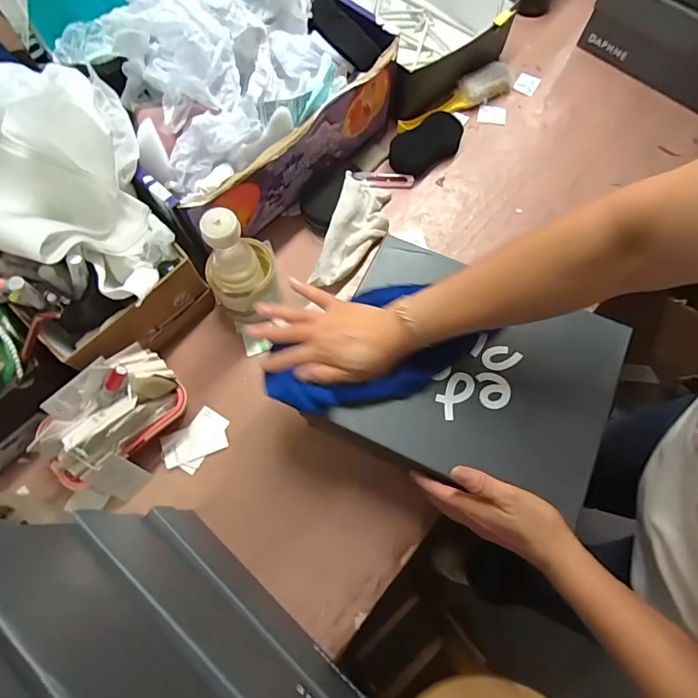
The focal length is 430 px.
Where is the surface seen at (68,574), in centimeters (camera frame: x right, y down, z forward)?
(-16.9, 13.6, 25.4)

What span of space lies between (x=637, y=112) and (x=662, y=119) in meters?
0.043

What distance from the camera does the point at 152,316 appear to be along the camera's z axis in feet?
1.778

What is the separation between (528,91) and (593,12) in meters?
0.178

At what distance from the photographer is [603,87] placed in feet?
2.517

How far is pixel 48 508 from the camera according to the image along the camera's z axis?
513mm

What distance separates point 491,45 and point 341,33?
0.875ft

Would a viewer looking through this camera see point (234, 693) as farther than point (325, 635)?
No

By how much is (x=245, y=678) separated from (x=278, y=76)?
66.6cm

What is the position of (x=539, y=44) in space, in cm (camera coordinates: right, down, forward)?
(34.2, -54.8, 79.4)

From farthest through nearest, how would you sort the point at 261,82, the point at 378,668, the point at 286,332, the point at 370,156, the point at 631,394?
the point at 631,394
the point at 378,668
the point at 370,156
the point at 261,82
the point at 286,332

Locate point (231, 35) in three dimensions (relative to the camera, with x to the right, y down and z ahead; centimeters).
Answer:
(-14.5, -38.6, 53.2)

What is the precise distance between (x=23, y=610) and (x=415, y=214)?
63.5 cm

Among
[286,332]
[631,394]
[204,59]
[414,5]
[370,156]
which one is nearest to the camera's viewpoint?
[286,332]

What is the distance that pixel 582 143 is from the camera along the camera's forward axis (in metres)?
0.738

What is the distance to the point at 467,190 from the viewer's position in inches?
27.41

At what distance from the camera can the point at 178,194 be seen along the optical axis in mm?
547

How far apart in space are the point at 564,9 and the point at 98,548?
1.098 metres

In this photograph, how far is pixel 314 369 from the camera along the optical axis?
1.449 feet

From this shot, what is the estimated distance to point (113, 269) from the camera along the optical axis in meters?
0.533

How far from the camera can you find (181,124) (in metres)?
0.531

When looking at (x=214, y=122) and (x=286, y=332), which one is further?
(x=214, y=122)
